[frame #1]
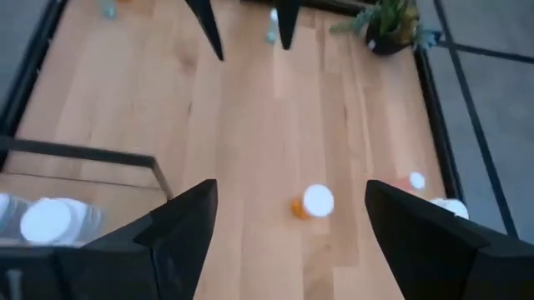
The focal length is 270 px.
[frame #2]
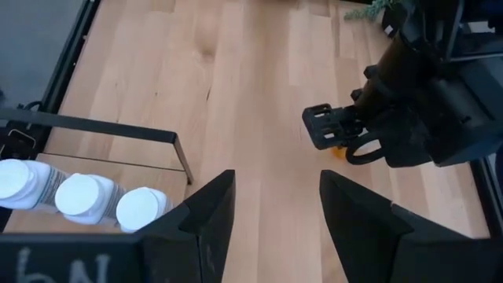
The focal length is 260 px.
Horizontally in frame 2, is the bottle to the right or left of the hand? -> Left
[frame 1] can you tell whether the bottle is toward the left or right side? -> Left
